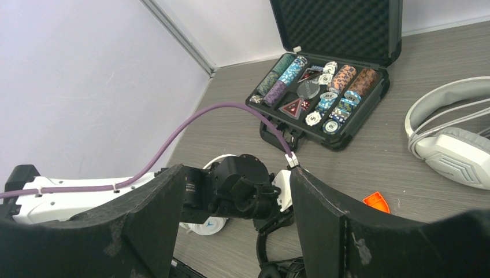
lateral delta fingertips to the ear cup at (458, 133)
Roughly is fine.
327 mm to the right
gripper pushed 250 mm where it points... still short of the ear cup at (458, 133)? True or false?
false
